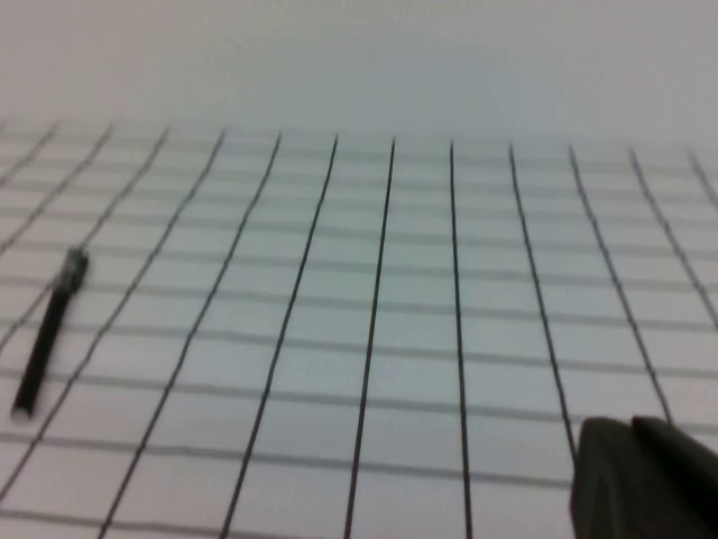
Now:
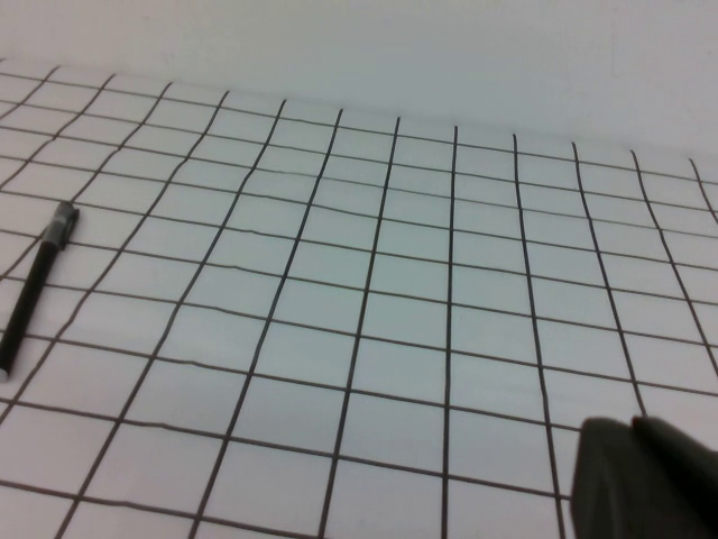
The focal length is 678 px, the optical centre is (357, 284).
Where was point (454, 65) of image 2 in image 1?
[443, 83]
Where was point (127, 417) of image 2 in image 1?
[147, 446]
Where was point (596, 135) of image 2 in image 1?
[590, 136]
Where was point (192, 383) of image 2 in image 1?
[208, 409]
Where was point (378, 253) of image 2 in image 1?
[384, 269]
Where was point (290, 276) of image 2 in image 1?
[297, 300]
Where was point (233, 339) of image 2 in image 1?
[246, 364]
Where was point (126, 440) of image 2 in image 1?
[147, 468]
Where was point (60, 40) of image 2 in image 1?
[60, 99]
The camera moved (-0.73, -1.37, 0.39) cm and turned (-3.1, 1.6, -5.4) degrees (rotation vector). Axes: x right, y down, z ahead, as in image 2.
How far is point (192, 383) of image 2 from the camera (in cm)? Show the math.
Same point in image 1: (208, 409)
Lens distortion: small
Without the rotation = (208, 409) rotated by (3.1, -1.6, 5.4) degrees = (180, 357)
Shift in y = 357 − 383 = -26 px
Pixels from centre = 357 − 284 = 73 px
Depth = (focal length × move down − pixels from centre × move ahead) ÷ shift = (678 × (-1.37) − 73 × 0.39) ÷ (-26) = (-928.86 − 28.47) ÷ (-26) = -957.33 ÷ (-26) = 36.8 cm
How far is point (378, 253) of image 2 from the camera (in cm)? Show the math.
Same point in image 1: (384, 269)
Lens distortion: small
Without the rotation = (384, 269) rotated by (3.1, -1.6, 5.4) degrees = (368, 234)
Shift in y = 234 − 253 = -19 px
Pixels from centre = 234 − 284 = -50 px
Depth = (focal length × move down − pixels from centre × move ahead) ÷ shift = (678 × (-1.37) − (-50) × 0.39) ÷ (-19) = (-928.86 − (-19.5)) ÷ (-19) = -909.36 ÷ (-19) = 47.9 cm
